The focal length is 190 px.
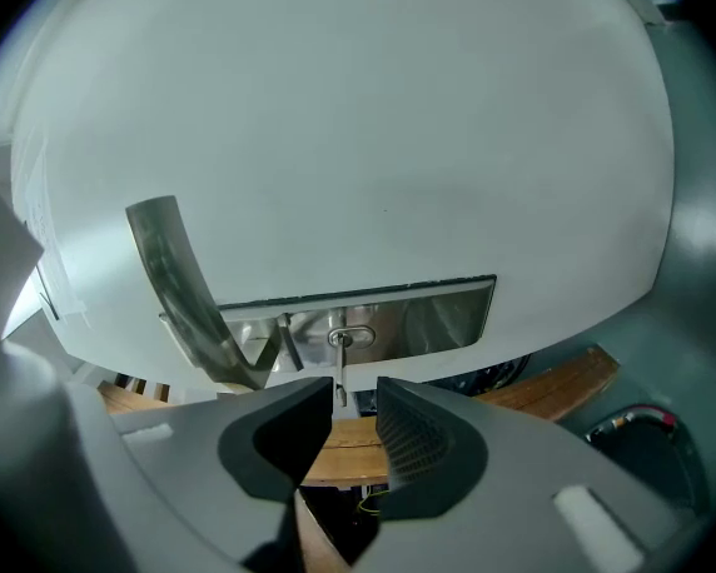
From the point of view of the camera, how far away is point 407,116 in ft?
0.303

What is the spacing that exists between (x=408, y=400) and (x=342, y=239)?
10.1 centimetres

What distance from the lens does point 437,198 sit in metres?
0.114

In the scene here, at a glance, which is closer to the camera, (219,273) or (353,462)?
(219,273)

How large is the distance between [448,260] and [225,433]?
15.6 centimetres

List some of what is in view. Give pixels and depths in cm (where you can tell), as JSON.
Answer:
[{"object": "handle", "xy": [175, 280]}, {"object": "steel plate", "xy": [438, 318], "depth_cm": 14.9}, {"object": "key", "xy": [338, 373]}, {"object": "door lock", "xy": [353, 338], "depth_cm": 15.3}]

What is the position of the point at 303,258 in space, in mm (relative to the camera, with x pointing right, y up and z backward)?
(-38, 20, -128)

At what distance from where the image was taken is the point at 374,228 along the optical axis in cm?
12.1

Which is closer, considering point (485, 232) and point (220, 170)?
point (220, 170)

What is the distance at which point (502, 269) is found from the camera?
0.454ft

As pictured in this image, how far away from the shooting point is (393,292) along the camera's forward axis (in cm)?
14.2

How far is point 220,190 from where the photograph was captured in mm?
105

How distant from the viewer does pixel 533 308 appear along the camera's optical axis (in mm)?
160

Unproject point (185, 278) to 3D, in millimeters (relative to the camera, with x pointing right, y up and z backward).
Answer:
(-87, 5, -76)

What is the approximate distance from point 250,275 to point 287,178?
76 millimetres

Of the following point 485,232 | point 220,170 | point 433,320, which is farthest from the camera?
point 433,320

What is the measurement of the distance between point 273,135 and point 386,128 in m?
0.069

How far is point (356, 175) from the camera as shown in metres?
0.107
